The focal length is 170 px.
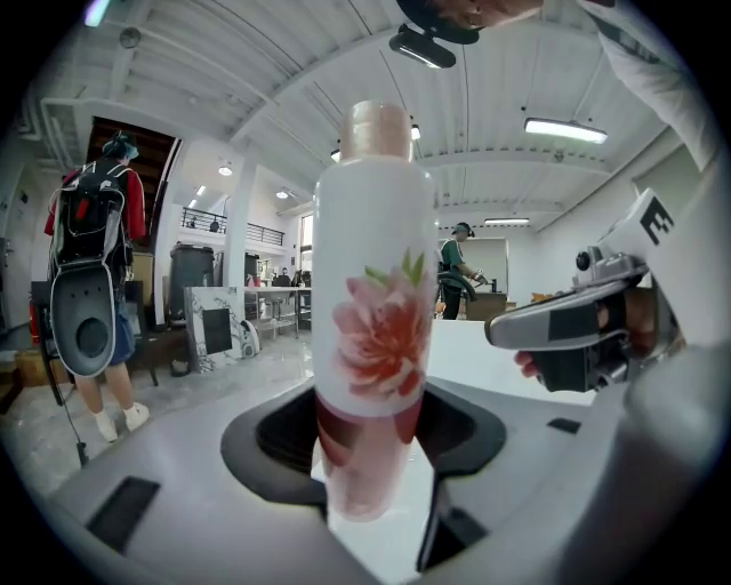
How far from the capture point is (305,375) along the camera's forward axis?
1558 millimetres

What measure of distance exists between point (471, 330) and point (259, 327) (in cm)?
248.9

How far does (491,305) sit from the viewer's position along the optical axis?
1.799 metres

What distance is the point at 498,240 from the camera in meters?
4.944

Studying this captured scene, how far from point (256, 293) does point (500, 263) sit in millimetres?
6820

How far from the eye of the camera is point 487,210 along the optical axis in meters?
3.599

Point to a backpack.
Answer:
[97, 246]

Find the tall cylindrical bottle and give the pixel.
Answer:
(371, 331)

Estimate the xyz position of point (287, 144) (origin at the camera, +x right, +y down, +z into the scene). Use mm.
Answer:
(-1178, -2279, 2041)

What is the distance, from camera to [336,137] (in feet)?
6.607

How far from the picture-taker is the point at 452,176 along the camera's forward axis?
2.785 metres

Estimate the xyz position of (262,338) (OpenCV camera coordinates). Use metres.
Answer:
(-1.665, 0.767, 2.538)

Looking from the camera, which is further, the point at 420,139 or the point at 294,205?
the point at 294,205

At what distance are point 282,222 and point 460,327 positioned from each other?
999.9 centimetres

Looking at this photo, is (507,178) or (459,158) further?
(507,178)

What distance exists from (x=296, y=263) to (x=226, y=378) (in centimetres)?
763.4

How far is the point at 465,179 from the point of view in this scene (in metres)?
2.816

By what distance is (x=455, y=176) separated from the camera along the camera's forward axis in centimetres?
277.0

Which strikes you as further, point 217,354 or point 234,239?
point 234,239
